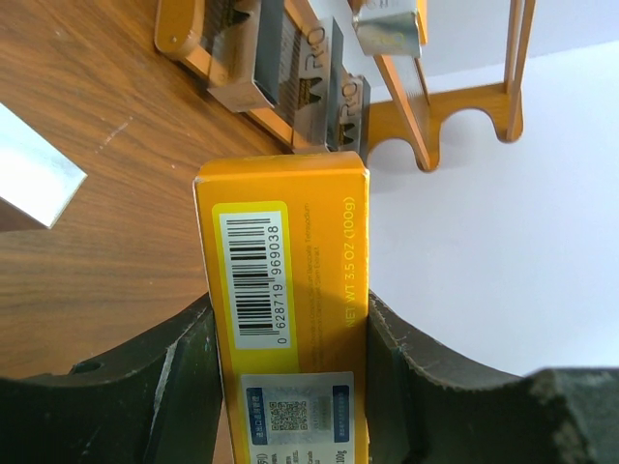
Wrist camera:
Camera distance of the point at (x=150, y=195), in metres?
0.301
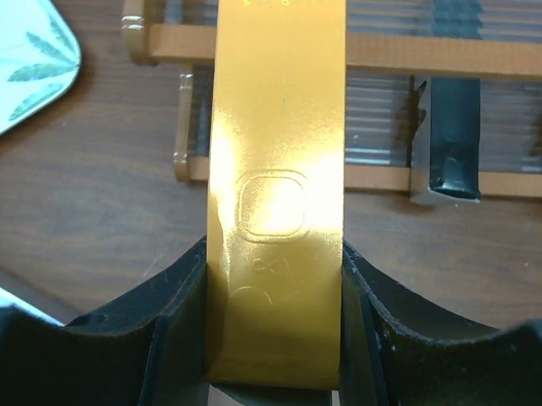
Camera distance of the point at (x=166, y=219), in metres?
0.368
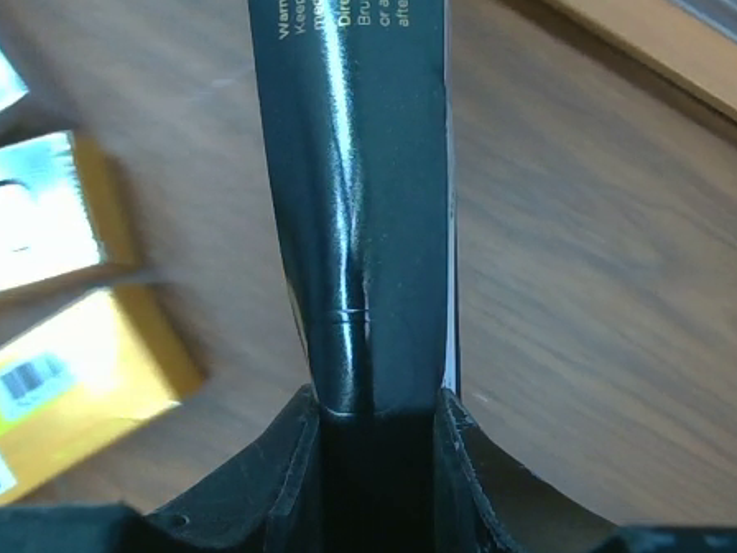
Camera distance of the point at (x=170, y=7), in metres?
0.262
